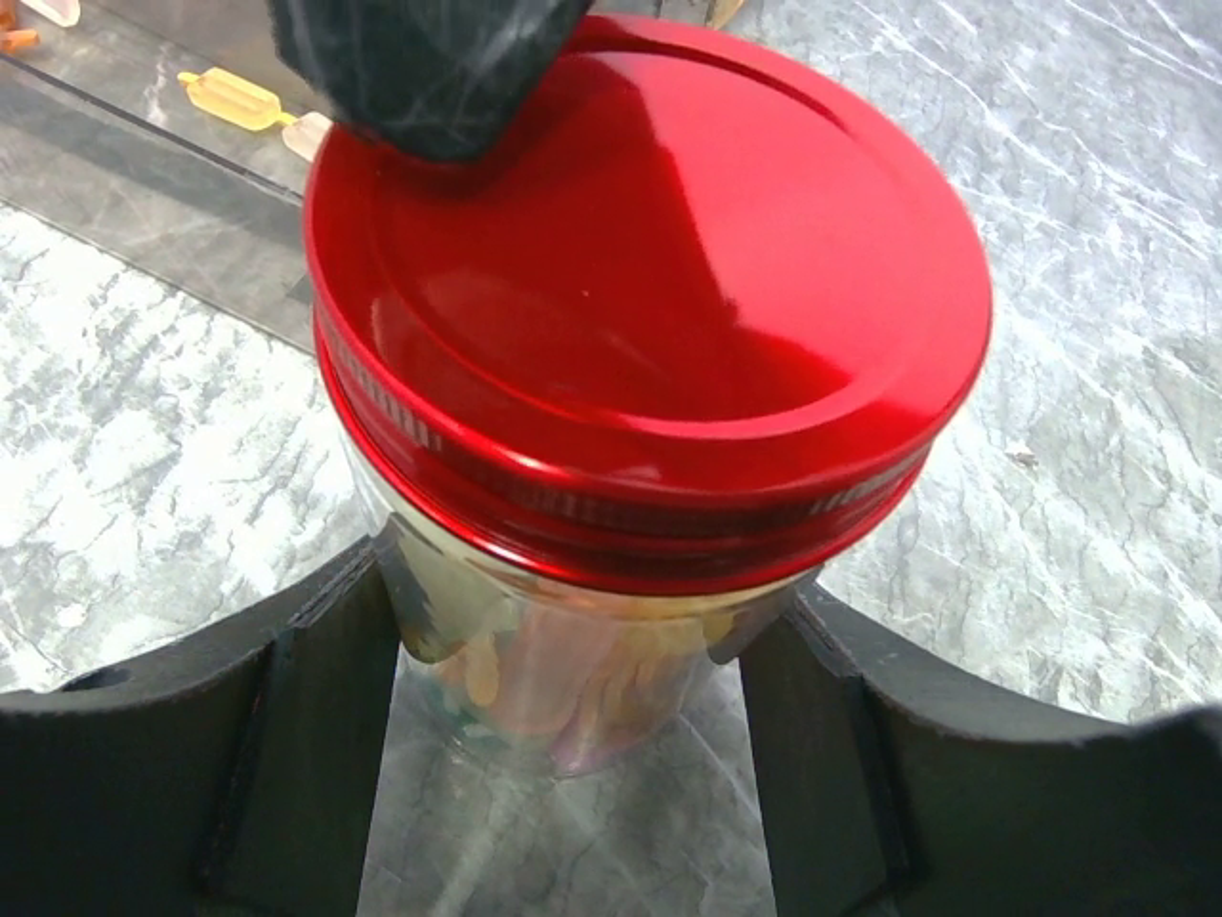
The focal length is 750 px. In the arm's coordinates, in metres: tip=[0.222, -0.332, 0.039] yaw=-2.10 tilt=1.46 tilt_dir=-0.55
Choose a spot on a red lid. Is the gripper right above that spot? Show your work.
Red lid: pixel (650, 287)
Where the gripper would land: (578, 552)
Error right in the picture: about -0.003 m
Error up in the picture: about -0.017 m (as if seen from straight overhead; perspective puts the point's pixel above the landing spot)
Picture right, in the arm's axes = (cos(yaw), sin(yaw)) = (cos(-2.10), sin(-2.10)) = (-0.505, -0.863)
Picture up, in the arm's axes = (-sin(yaw), cos(yaw)) = (0.863, -0.505)
Move = error right * picture right + error up * picture up = -0.003 * (-0.505, -0.863) + (-0.017) * (0.863, -0.505) = (-0.013, 0.011) m
New position = tip + move = (0.222, -0.332) + (-0.013, 0.011) = (0.209, -0.321) m
Distance to move = sqrt((-0.013)^2 + 0.011^2) = 0.017 m
Lined up (within 0.02 m)? 0.017 < 0.02, so yes
